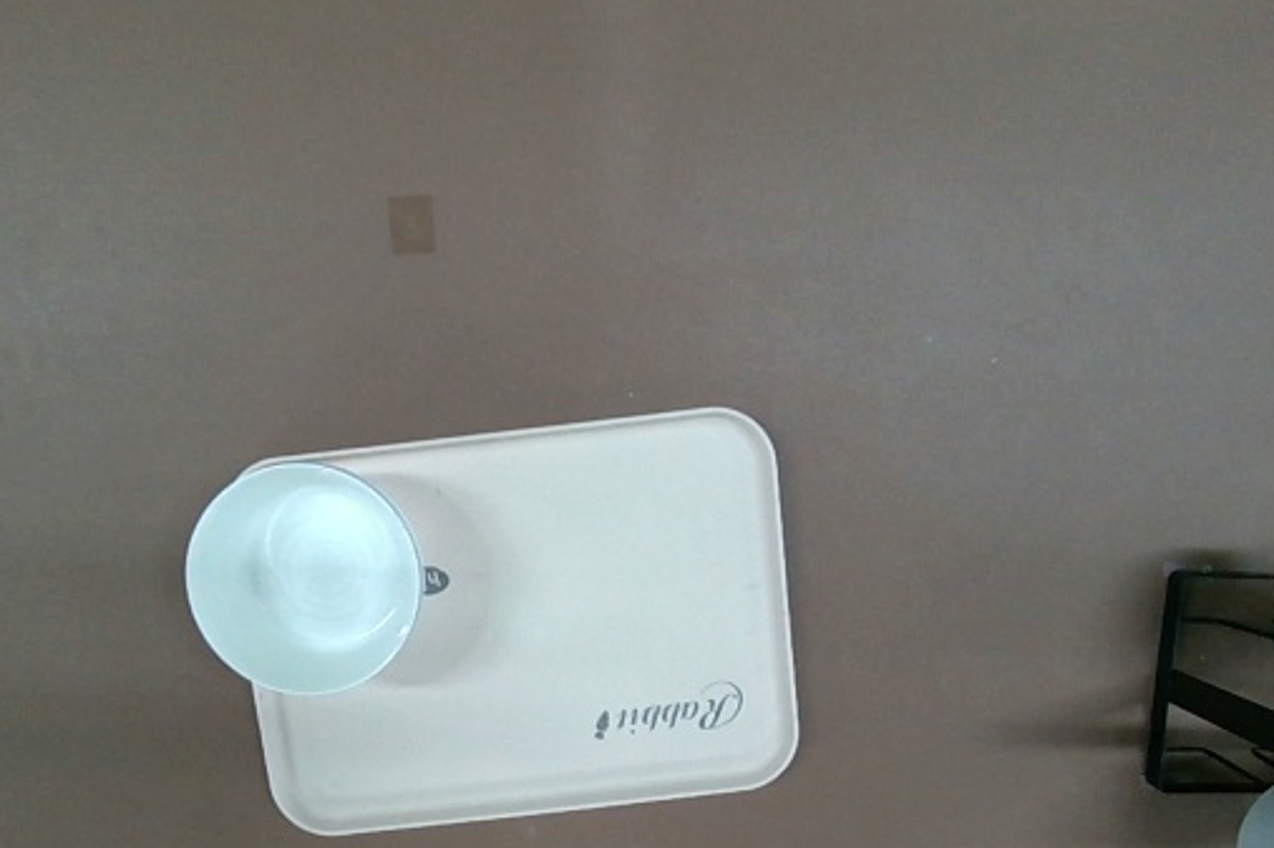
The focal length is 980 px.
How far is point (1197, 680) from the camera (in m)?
0.54
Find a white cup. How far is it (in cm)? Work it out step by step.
Location: (300, 552)
Edge pixels: (304, 464), (304, 693)
Apparent span = 693 − 464 = 229 px
Actual span ≈ 11.9 cm
Distance from the camera = focal length × actual span ÷ apparent span = 980 × 11.9 ÷ 229 = 50.9 cm
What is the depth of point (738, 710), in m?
0.57
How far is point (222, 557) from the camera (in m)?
0.51
